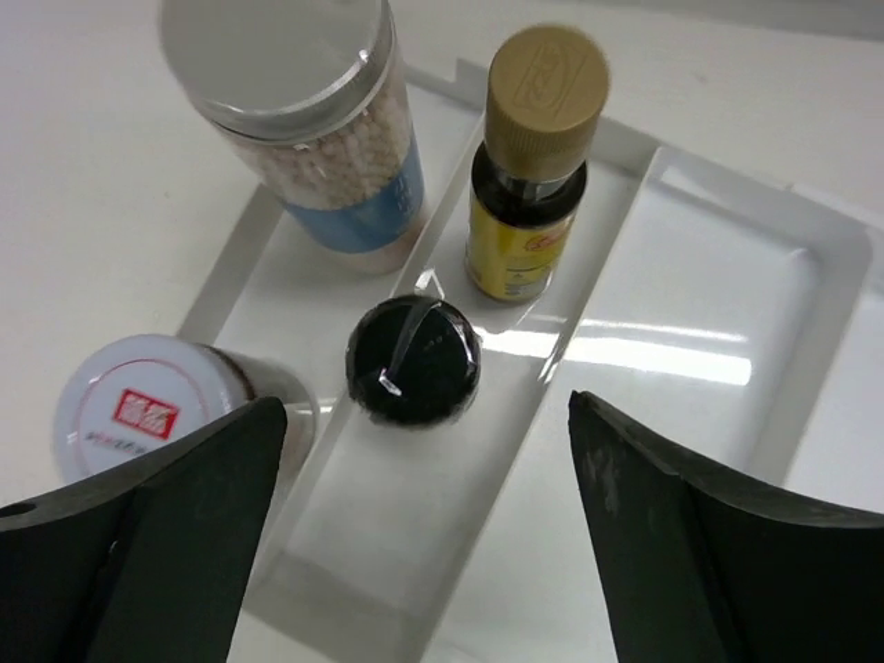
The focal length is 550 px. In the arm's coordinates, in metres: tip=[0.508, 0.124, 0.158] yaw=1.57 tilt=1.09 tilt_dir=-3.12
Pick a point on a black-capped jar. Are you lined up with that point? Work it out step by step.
Black-capped jar: at (413, 361)
Spot straight below the gripper: (428, 409)
Offset right in the image ≈ -0.004 m
Offset up in the image ≈ 0.014 m
Image right, in the arm's axes = (cos(yaw), sin(yaw)) = (cos(1.57), sin(1.57)) = (0.001, 1.000)
Image up, in the arm's axes = (-sin(yaw), cos(yaw)) = (-1.000, 0.001)
Move = offset right · image right + offset up · image up = -0.004 · (0.001, 1.000) + 0.014 · (-1.000, 0.001) = (-0.014, -0.004) m
Goal = tip + move = (0.508, 0.124) + (-0.014, -0.004) = (0.494, 0.120) m
Distance to move = √((-0.014)² + (-0.004)²) = 0.015 m
Lined up (within 0.02 m)? 0.015 < 0.02, so yes
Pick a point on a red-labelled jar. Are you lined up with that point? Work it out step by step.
Red-labelled jar: at (138, 408)
Spot straight below the gripper: (428, 409)
Offset right in the image ≈ -0.094 m
Offset up in the image ≈ 0.002 m
Image right, in the arm's axes = (cos(yaw), sin(yaw)) = (cos(1.57), sin(1.57)) = (0.001, 1.000)
Image up, in the arm's axes = (-sin(yaw), cos(yaw)) = (-1.000, 0.001)
Move = offset right · image right + offset up · image up = -0.094 · (0.001, 1.000) + 0.002 · (-1.000, 0.001) = (-0.002, -0.094) m
Goal = tip + move = (0.508, 0.124) + (-0.002, -0.094) = (0.506, 0.030) m
Distance to move = √((-0.002)² + (-0.094)²) = 0.094 m
Lined up (within 0.02 m)? 0.094 ≥ 0.02, so no
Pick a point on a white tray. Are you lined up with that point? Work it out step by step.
White tray: at (691, 361)
Spot straight below the gripper: (428, 409)
Offset right in the image ≈ 0.119 m
Offset up in the image ≈ 0.030 m
Image right, in the arm's axes = (cos(yaw), sin(yaw)) = (cos(1.57), sin(1.57)) = (0.001, 1.000)
Image up, in the arm's axes = (-sin(yaw), cos(yaw)) = (-1.000, 0.001)
Move = offset right · image right + offset up · image up = 0.119 · (0.001, 1.000) + 0.030 · (-1.000, 0.001) = (-0.030, 0.119) m
Goal = tip + move = (0.508, 0.124) + (-0.030, 0.119) = (0.478, 0.243) m
Distance to move = √((-0.030)² + 0.119²) = 0.123 m
Lined up (within 0.02 m)? 0.123 ≥ 0.02, so no
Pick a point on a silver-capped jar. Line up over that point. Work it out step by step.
Silver-capped jar: at (316, 125)
Spot straight below the gripper: (428, 409)
Offset right in the image ≈ -0.024 m
Offset up in the image ≈ 0.067 m
Image right, in the arm's axes = (cos(yaw), sin(yaw)) = (cos(1.57), sin(1.57)) = (0.001, 1.000)
Image up, in the arm's axes = (-sin(yaw), cos(yaw)) = (-1.000, 0.001)
Move = offset right · image right + offset up · image up = -0.024 · (0.001, 1.000) + 0.067 · (-1.000, 0.001) = (-0.067, -0.024) m
Goal = tip + move = (0.508, 0.124) + (-0.067, -0.024) = (0.441, 0.100) m
Distance to move = √((-0.067)² + (-0.024)²) = 0.071 m
Lined up to begin with (within 0.02 m)? 0.071 ≥ 0.02, so no
